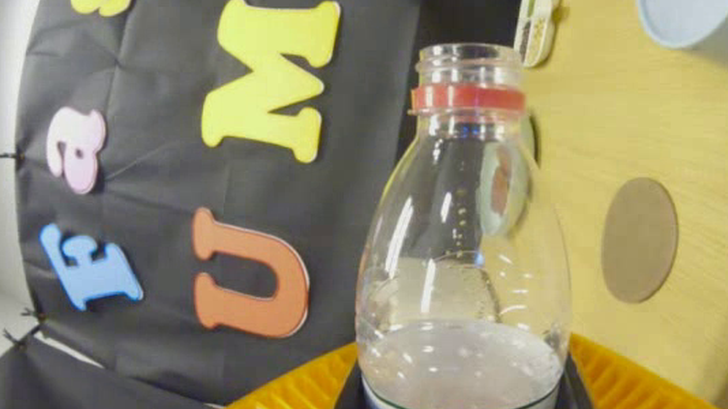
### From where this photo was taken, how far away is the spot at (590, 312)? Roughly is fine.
14 in

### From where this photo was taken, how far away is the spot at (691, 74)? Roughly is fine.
9 in

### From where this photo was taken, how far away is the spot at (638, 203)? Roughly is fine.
12 in

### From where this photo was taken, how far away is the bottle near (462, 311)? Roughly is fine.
4 in

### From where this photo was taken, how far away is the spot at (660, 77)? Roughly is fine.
11 in

